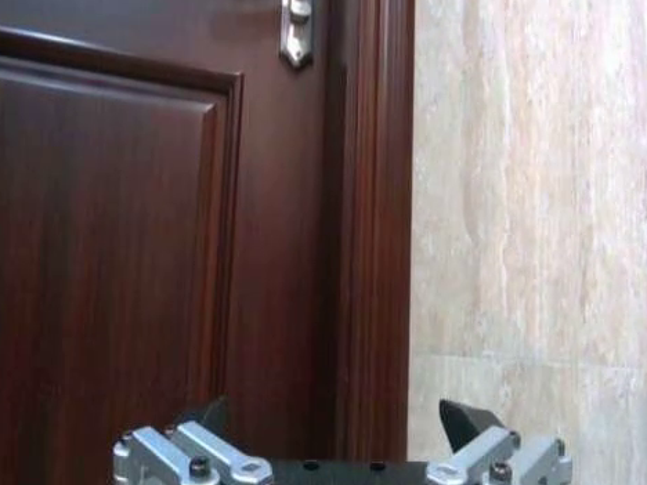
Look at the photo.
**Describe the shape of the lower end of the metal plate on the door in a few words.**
Tapered to a point

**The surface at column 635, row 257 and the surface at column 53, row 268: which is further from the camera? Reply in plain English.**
The surface at column 635, row 257 is deeper.

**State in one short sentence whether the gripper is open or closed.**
The gripper is open.

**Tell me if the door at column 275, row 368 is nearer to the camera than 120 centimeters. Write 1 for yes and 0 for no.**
1

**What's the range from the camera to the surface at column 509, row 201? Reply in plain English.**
Maybe 55.9 centimeters.

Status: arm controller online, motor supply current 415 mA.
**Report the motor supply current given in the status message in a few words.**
415 mA

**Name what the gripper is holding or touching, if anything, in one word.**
Nothing

